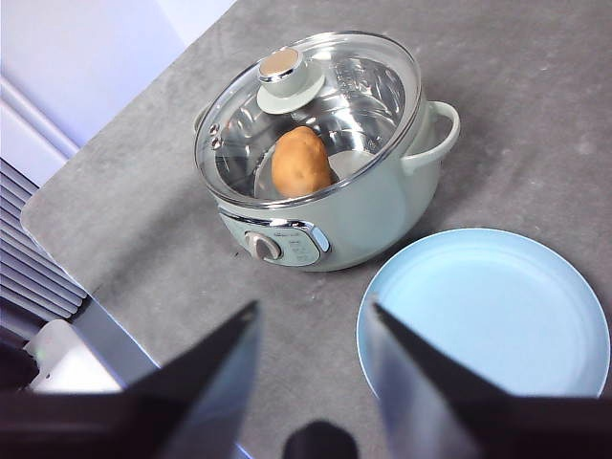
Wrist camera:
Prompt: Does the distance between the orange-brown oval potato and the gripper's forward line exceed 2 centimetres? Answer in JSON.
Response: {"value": true}

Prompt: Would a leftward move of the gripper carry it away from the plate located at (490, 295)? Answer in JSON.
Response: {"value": true}

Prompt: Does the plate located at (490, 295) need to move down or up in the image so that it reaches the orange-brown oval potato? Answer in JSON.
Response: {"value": "up"}

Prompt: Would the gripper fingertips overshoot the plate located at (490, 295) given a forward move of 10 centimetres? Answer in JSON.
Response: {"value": false}

